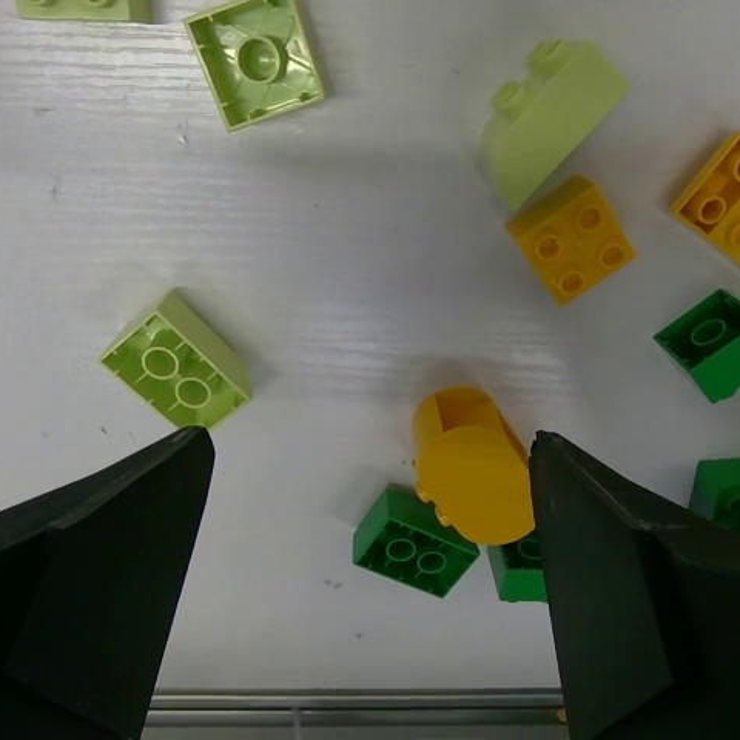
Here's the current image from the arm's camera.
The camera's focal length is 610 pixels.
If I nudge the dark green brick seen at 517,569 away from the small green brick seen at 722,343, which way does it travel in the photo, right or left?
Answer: Left
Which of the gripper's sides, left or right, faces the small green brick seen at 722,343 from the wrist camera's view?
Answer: Right
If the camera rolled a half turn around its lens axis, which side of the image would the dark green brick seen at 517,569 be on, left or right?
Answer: Left
